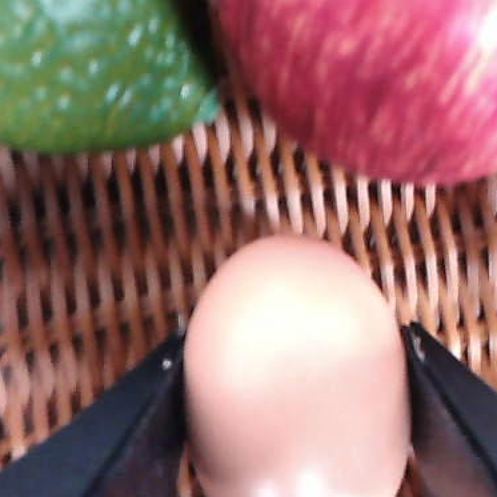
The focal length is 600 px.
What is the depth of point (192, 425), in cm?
10.7
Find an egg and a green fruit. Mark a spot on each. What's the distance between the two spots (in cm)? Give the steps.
Egg: pixel (299, 395), depth ≈ 10.1 cm
Green fruit: pixel (35, 15), depth ≈ 8.6 cm
Gap in the image plane ≈ 6.9 cm
Depth gap = 10.1 − 8.6 = 1.5 cm
Total distance = √(gap in the image plane² + depth gap²) = √(6.9² + 1.5²) = 7.1 cm
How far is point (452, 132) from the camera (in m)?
0.08
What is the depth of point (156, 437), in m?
0.10
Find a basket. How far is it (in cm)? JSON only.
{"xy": [23, 275], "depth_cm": 13.5}
